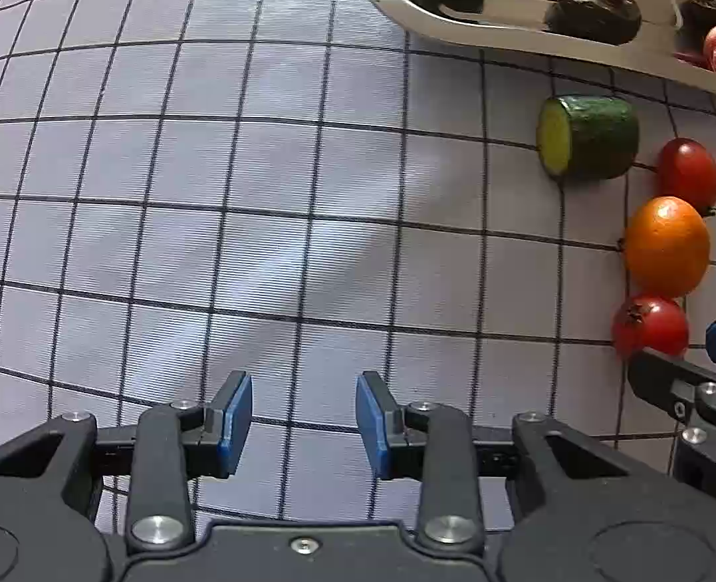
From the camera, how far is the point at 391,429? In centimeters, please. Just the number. 10.7
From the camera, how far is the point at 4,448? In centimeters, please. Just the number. 7.1
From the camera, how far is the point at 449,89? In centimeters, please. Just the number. 20.6
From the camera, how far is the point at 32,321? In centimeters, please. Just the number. 18.7
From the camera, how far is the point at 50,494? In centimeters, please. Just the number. 6.0
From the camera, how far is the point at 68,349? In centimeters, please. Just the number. 18.6
